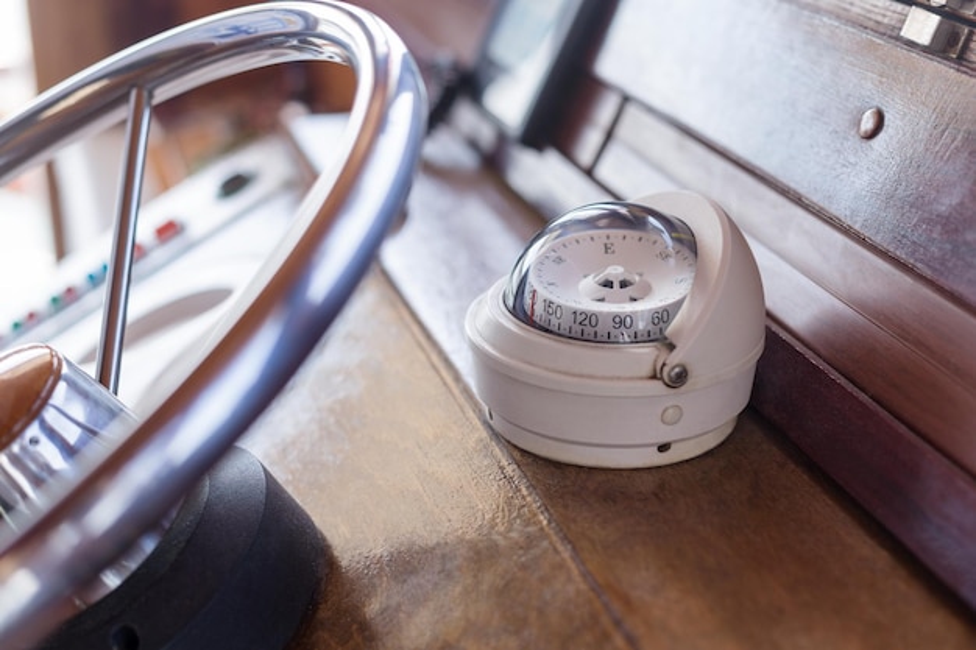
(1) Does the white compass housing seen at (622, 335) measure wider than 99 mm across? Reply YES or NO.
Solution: YES
